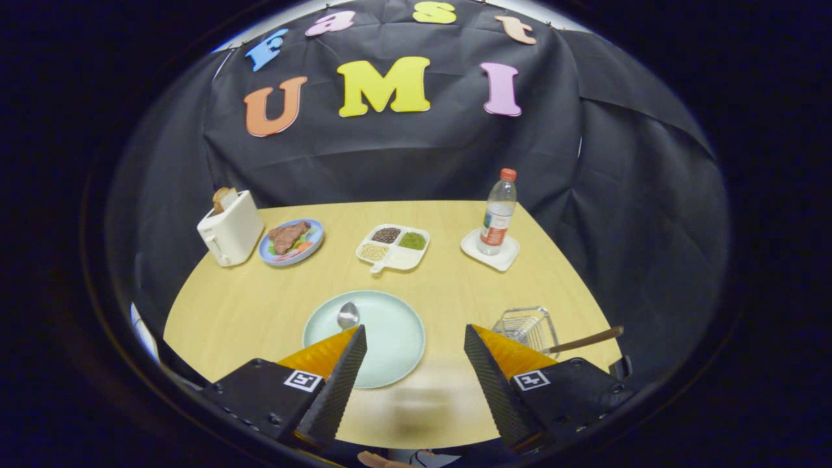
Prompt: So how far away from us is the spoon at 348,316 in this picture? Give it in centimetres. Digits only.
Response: 33.4

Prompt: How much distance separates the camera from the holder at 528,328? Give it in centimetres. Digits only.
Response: 29.5

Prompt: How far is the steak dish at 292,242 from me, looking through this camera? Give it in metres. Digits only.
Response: 0.489

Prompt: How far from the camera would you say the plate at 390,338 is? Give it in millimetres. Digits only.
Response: 310

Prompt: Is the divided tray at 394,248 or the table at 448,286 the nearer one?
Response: table

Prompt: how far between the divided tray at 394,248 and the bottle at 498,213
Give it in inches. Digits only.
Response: 10.1

